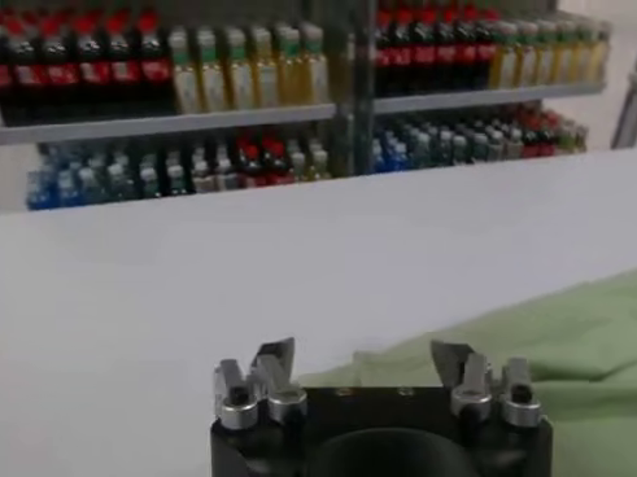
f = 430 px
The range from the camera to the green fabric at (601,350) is 0.32 metres.
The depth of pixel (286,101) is 1.24 metres.
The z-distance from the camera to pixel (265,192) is 0.58 metres.
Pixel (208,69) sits 1.15 metres from the camera.
